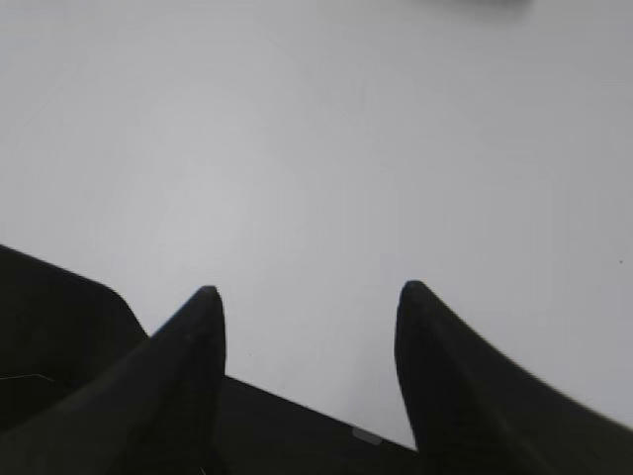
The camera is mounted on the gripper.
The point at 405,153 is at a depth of 0.372 m.
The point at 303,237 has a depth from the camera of 0.340 m.
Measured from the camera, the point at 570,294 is 0.342 m away.
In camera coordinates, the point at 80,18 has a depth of 0.391 m.
